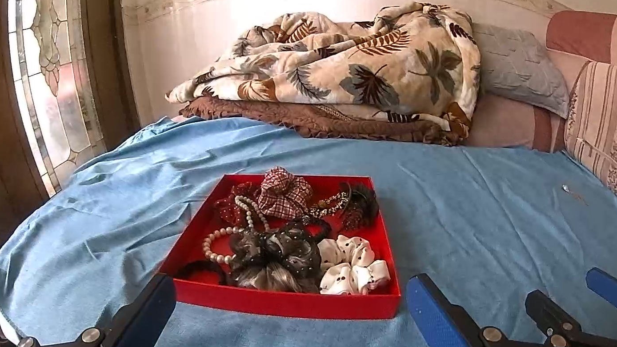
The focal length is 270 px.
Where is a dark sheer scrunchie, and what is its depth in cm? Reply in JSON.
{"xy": [283, 260], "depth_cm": 25.5}
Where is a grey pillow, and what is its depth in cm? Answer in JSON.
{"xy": [505, 49], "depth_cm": 53.6}
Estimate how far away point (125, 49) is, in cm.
96.0
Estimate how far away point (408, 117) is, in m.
0.622
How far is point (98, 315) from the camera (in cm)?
22.5
